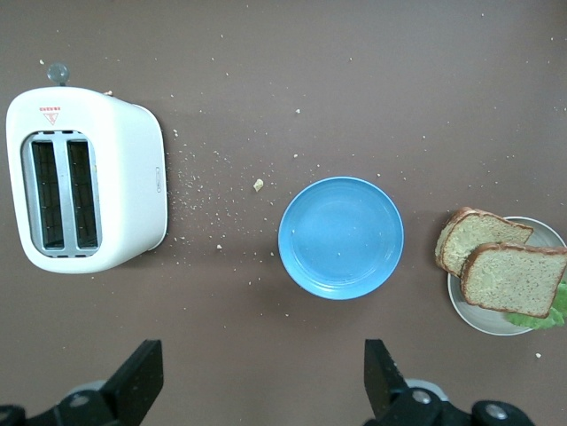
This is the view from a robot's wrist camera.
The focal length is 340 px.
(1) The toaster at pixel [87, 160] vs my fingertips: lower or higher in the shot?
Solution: higher
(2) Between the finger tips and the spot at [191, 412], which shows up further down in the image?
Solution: the spot at [191, 412]
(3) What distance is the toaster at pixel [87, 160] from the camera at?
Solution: around 40.7 cm
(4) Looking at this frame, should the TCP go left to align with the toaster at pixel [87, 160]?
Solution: yes
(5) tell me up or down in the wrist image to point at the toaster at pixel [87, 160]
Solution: up
